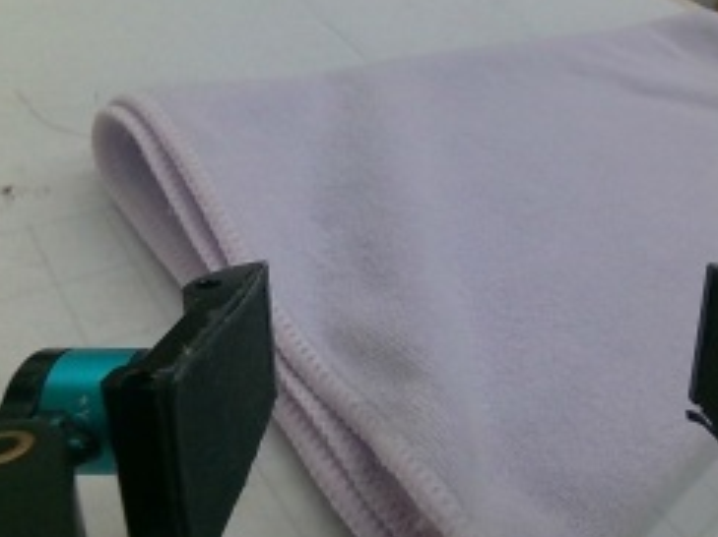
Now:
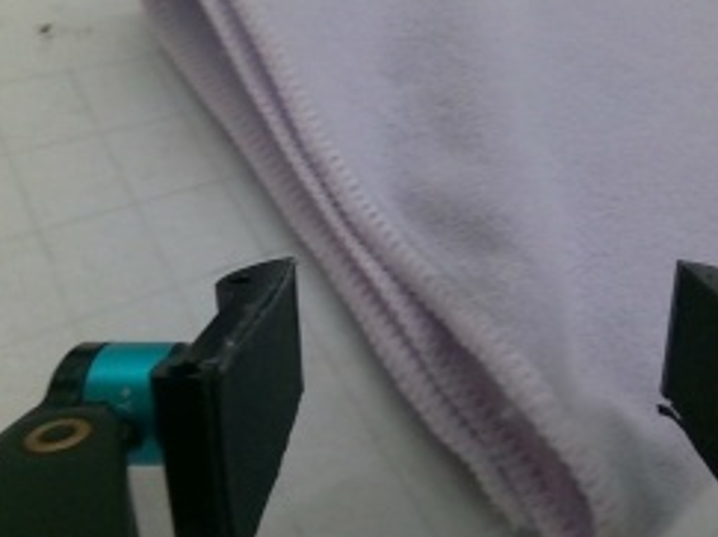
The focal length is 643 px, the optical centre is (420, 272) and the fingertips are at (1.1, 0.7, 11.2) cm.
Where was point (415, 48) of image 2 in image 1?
[340, 195]
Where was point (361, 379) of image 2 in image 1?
[298, 499]
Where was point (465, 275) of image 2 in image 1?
[385, 401]
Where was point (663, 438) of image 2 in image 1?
[560, 535]
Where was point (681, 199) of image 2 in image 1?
[582, 311]
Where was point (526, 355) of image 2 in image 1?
[435, 471]
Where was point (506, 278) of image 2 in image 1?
[419, 403]
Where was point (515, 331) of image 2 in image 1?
[426, 451]
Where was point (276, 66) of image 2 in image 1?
[217, 222]
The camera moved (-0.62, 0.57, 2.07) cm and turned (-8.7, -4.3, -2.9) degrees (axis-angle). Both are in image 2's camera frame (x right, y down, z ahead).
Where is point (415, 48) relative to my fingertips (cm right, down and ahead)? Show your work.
In image 1: (340, 195)
Lens distortion: small
Corrected for the turn = (340, 195) rotated by (8.7, 4.3, 2.9) degrees = (394, 91)
Shift in y = 91 - 48 = 43 px
Pixels from centre = 91 - 272 = -181 px
Depth = (focal length * move down - pixels from centre * move ahead) / shift = (643 * 0.57 - (-181) * 2.07) / 43 = (366.51 - (-374.67)) / 43 = 741.18 / 43 = 17.2 cm
Right of the camera = (x - centre x) * depth / focal length = (415 - 420) * 17.2 / 643 = -0.1 cm
Down from the camera = (y - centre y) * depth / focal length = (48 - 272) * 17.2 / 643 = -6.0 cm
From the fingertips = (right, down, depth) - fingertips = (-0.1, -6.0, 17.2) - (1.1, 0.7, 11.2) = (-1.2, -6.7, 6.0) cm
Between the fingers? no
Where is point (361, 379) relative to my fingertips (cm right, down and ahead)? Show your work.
In image 1: (298, 499)
Lens distortion: small
Corrected for the turn = (298, 499) rotated by (8.7, 4.3, 2.9) degrees = (343, 387)
Shift in x = 343 - 361 = -18 px
Pixels from centre = 343 - 420 = -77 px
Depth = (focal length * move right - pixels from centre * move ahead) / shift = (643 * (-0.62) - (-77) * 2.07) / (-18) = (-398.66 - (-159.39)) / (-18) = -239.27 / (-18) = 13.3 cm
Right of the camera = (x - centre x) * depth / focal length = (361 - 420) * 13.3 / 643 = -1.2 cm
Down from the camera = (y - centre y) * depth / focal length = (379 - 272) * 13.3 / 643 = 2.2 cm
From the fingertips = (right, down, depth) - fingertips = (-1.2, 2.2, 13.3) - (1.1, 0.7, 11.2) = (-2.3, 1.5, 2.1) cm
Between the fingers? no
